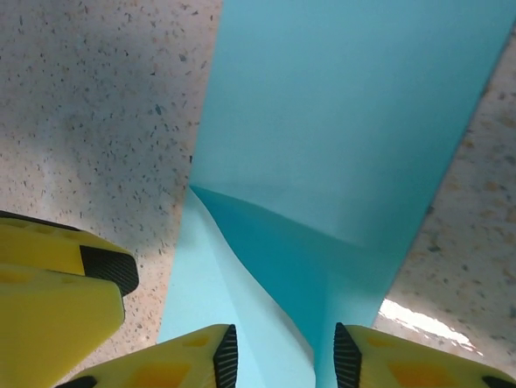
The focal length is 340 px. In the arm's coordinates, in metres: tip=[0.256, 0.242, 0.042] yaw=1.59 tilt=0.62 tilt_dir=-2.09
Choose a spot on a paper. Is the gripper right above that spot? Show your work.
Paper: pixel (350, 114)
Spot straight below the gripper: (337, 297)
Error right in the picture: about 0.004 m
Error up in the picture: about 0.062 m
Picture right, in the arm's axes = (cos(yaw), sin(yaw)) = (cos(1.59), sin(1.59)) = (-0.019, 1.000)
Picture up, in the arm's axes = (-sin(yaw), cos(yaw)) = (-1.000, -0.019)
Move = error right * picture right + error up * picture up = 0.004 * (-0.019, 1.000) + 0.062 * (-1.000, -0.019) = (-0.062, 0.003) m
Goal = tip + move = (0.256, 0.242) + (-0.062, 0.003) = (0.194, 0.245) m
Distance to move = sqrt((-0.062)^2 + 0.003^2) = 0.062 m
Lined up (within 0.02 m)? 0.062 >= 0.02, so no
